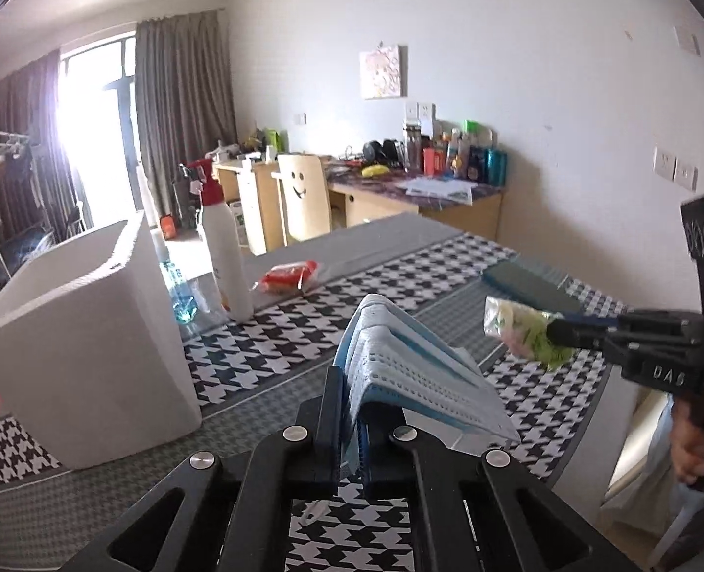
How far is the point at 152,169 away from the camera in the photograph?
2.73 meters

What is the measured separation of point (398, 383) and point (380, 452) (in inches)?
0.88

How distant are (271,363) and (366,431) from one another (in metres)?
0.24

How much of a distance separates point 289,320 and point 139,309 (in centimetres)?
21.5

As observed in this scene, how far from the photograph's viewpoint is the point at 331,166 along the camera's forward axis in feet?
4.42

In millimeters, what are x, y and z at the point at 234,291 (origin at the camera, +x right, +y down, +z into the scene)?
(-139, 6, 338)

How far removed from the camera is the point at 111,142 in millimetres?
2381

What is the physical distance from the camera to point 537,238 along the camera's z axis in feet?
3.46

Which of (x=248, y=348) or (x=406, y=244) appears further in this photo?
(x=406, y=244)

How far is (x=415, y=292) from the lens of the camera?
0.41 meters

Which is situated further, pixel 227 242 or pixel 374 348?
pixel 227 242

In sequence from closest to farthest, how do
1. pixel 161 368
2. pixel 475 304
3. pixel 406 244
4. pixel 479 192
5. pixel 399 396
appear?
pixel 399 396, pixel 161 368, pixel 475 304, pixel 406 244, pixel 479 192

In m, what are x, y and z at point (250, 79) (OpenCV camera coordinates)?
(-1.033, -2.161, 2.462)

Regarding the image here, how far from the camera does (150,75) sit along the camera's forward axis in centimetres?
220.3

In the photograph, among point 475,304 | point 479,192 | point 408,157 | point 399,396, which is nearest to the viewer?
point 399,396

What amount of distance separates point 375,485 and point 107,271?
0.18m

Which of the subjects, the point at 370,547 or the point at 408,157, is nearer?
the point at 370,547

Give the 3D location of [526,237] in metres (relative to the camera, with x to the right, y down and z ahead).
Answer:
(0.724, -0.206, 1.093)

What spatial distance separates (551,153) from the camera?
876 millimetres

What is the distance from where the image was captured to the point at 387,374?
8.7 centimetres

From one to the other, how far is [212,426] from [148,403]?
0.217 ft

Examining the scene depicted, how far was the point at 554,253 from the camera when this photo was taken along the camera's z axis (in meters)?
1.01

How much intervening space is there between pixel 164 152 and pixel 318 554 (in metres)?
3.79
